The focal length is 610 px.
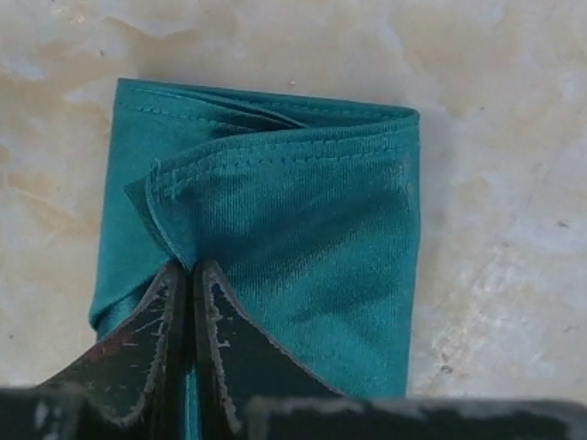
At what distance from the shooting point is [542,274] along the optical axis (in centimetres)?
17.7

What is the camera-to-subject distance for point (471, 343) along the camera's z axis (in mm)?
181

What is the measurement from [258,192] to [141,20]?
6.5 cm

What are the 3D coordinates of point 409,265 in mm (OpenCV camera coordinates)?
(31, 12, 176)

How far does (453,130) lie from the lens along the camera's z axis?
173 mm

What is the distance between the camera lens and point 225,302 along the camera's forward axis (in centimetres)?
11.1

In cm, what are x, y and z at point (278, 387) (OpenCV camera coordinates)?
(-0.2, 2.1, 7.7)

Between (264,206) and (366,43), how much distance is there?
5.4cm

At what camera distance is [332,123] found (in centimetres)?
16.9

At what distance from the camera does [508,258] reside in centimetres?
17.7

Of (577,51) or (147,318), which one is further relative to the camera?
(577,51)

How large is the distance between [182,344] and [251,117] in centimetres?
8.5

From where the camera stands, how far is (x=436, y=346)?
0.597ft

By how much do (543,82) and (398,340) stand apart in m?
0.080

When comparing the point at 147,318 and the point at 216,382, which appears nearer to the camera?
the point at 216,382

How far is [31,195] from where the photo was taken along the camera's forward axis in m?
0.184

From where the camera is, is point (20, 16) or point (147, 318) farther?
point (20, 16)

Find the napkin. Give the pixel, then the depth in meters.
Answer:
(288,198), 0.162 meters
